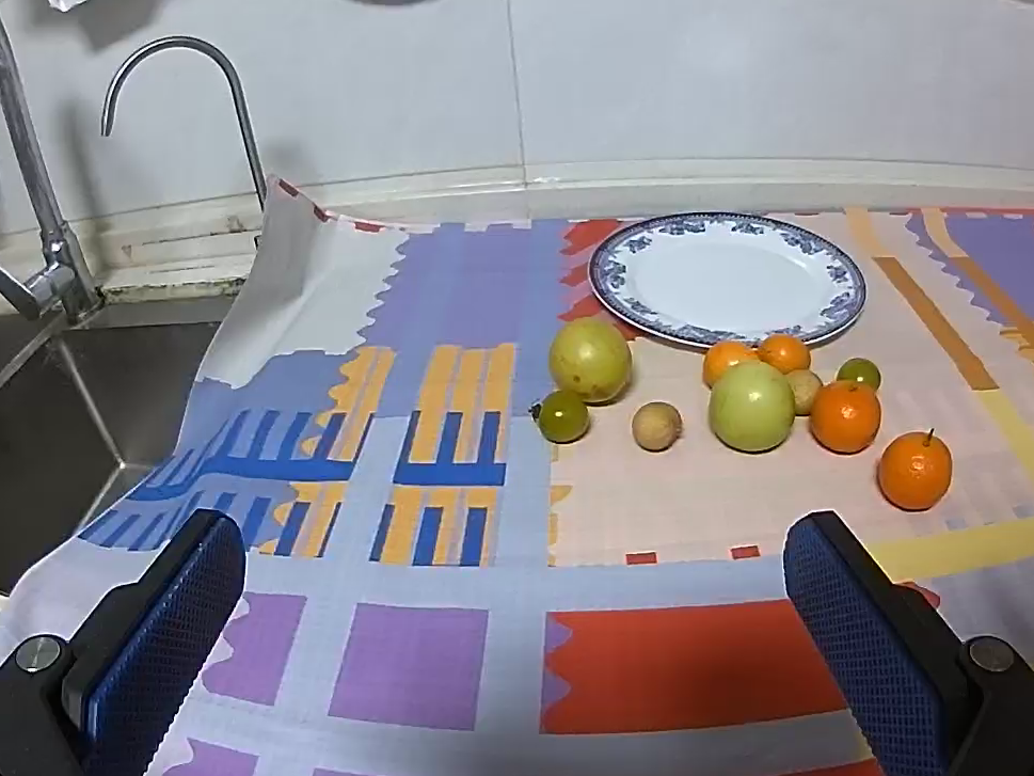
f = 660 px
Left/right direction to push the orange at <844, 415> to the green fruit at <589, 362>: left.
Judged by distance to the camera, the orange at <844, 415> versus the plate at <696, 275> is closer.
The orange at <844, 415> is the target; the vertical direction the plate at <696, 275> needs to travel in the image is down.
